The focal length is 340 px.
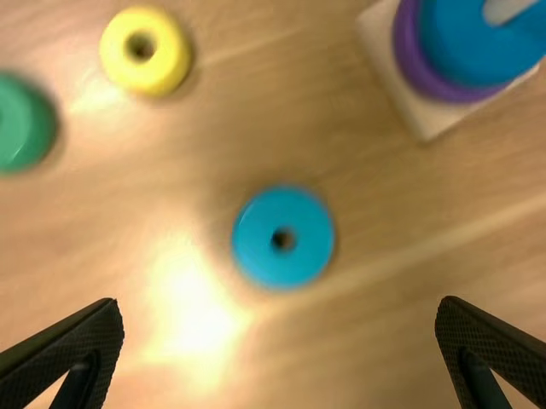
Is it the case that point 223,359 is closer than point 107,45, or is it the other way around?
point 107,45

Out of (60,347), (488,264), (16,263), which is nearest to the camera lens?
(60,347)

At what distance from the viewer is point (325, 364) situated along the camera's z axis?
0.743ft

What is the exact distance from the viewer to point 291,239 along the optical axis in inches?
8.16

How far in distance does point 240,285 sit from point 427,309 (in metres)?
0.13

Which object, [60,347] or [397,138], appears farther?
[397,138]

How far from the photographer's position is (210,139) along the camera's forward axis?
8.34 inches

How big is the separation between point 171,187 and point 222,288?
74 mm

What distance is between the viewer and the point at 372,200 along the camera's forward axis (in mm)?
221

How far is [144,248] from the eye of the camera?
21.4cm

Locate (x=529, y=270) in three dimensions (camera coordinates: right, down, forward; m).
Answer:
(0.178, 0.048, 0.232)

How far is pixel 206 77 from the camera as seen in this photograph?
0.21 metres

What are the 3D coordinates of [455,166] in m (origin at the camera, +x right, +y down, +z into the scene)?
(0.122, -0.024, 0.224)

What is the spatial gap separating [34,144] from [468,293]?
0.29m

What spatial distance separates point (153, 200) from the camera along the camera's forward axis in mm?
212

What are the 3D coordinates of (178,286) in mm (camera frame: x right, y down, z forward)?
(-63, 55, 217)

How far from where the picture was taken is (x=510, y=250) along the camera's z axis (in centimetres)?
23.0

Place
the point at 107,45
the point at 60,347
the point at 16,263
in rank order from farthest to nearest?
1. the point at 16,263
2. the point at 107,45
3. the point at 60,347

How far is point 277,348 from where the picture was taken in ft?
0.73

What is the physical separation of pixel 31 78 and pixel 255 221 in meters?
0.16

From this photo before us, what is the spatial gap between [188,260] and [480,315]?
17.7 cm

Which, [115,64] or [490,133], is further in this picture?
[490,133]

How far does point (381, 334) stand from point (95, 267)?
0.639 ft
